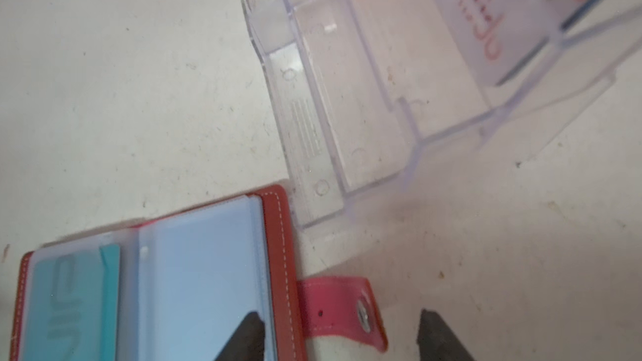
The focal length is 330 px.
Operator: So how far away from us is the teal credit card in this picture?
Robot: Roughly 16.1 cm
Operator: Left or right: where is the teal credit card relative to the jaws?
Robot: Left
